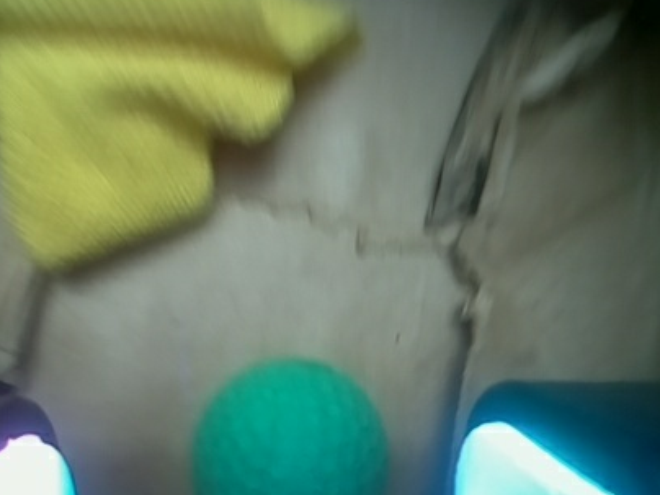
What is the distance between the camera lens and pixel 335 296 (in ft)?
0.440

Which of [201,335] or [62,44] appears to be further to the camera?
[201,335]

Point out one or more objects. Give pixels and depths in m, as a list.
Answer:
- ball (291, 459): 0.096 m
- cloth (100, 74): 0.092 m

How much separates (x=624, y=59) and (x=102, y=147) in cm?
13.5

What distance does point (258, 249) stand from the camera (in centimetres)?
13.1

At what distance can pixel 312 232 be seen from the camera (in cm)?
13.5

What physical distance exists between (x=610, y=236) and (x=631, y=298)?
0.017 m

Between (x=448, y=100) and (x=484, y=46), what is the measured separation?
18 millimetres

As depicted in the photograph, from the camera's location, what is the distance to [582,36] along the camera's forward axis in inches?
5.00

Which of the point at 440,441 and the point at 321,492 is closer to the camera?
the point at 321,492

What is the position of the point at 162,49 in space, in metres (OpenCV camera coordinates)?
(-0.031, -0.037, 0.096)

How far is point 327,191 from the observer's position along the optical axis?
13.7cm

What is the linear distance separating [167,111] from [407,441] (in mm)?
94

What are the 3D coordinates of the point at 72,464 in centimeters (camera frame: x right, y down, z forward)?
(-5.8, 5.0, 11.5)

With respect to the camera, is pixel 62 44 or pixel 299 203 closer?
pixel 62 44

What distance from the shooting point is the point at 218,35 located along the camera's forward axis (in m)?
0.099

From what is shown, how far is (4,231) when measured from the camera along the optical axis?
0.377 ft

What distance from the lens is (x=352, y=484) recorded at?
0.323ft
